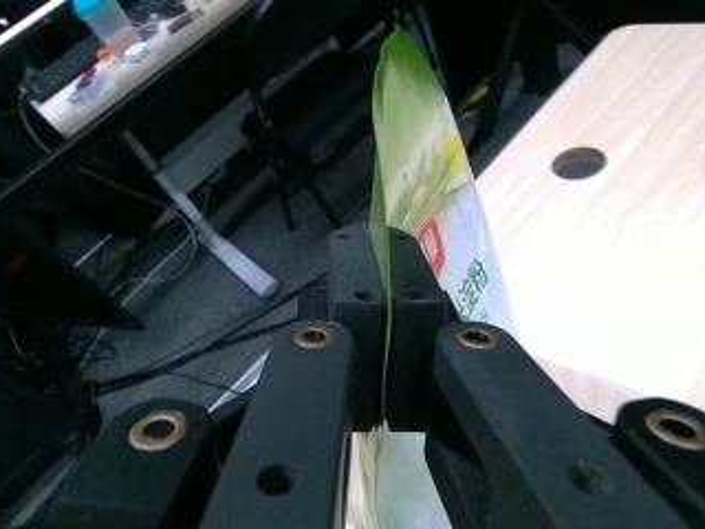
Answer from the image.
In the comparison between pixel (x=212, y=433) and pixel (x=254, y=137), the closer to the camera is pixel (x=212, y=433).
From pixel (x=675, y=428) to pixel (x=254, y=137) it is 122.2 centimeters.
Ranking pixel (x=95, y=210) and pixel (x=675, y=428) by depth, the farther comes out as pixel (x=95, y=210).
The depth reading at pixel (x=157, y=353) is 148.3 centimeters.
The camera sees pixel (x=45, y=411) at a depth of 122.7 centimeters.
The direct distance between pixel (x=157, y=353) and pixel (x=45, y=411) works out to 34.1 centimeters.
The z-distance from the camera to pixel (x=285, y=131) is 117.8 centimeters.
